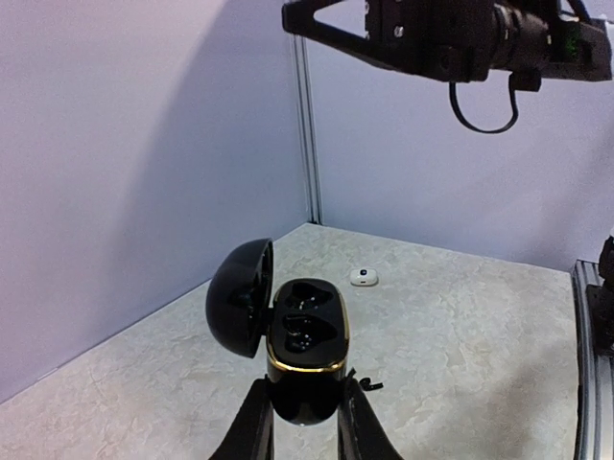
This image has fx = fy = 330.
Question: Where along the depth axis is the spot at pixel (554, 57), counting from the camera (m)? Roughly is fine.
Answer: 0.18 m, roughly.

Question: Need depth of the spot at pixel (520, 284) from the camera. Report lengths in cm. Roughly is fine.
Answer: About 53 cm from the camera.

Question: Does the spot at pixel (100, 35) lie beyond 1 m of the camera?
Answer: no

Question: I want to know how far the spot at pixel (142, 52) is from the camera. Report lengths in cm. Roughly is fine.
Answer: Somewhere near 49 cm.

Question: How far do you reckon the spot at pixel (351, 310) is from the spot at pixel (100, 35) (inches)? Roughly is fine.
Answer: Close to 26 in.

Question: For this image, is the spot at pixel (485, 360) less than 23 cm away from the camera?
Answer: no

